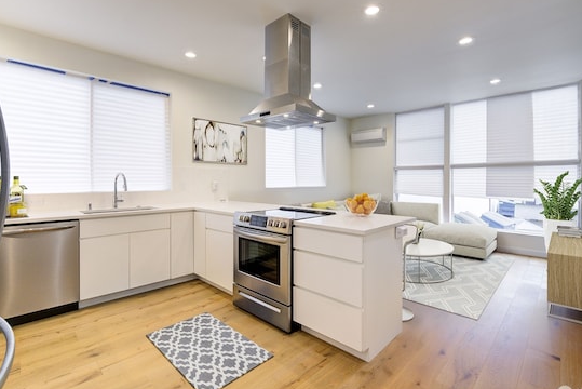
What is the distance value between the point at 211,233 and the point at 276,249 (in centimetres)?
116

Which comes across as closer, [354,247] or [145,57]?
[354,247]

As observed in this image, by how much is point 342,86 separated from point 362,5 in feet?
7.14

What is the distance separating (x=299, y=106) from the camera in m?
2.50

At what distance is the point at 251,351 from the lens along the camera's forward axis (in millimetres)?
2158

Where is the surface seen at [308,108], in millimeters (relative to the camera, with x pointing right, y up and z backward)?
(156, 777, -2587)

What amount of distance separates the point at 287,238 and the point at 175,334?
119 centimetres

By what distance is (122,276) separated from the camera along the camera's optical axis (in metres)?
3.00

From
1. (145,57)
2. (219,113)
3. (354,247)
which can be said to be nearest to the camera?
(354,247)

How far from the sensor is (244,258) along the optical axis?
9.21ft

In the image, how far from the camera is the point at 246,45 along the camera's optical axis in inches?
122

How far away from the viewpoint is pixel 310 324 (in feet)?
7.46

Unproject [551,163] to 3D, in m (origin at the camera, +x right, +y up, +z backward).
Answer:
(4.04, 0.48, -4.49)

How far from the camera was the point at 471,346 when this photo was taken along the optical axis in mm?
2239

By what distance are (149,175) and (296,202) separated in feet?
9.04

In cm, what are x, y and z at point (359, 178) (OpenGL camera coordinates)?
(162, 38, -692)

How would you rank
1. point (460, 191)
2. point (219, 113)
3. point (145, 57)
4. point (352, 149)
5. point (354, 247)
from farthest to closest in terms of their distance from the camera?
point (352, 149), point (460, 191), point (219, 113), point (145, 57), point (354, 247)

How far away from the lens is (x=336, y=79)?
13.7ft

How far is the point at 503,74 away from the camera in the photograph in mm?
3895

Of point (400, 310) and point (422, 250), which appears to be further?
point (422, 250)

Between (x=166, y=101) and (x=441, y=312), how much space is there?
4.02 m

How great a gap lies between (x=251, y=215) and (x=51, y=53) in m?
2.68

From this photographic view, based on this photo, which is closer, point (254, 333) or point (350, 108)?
point (254, 333)
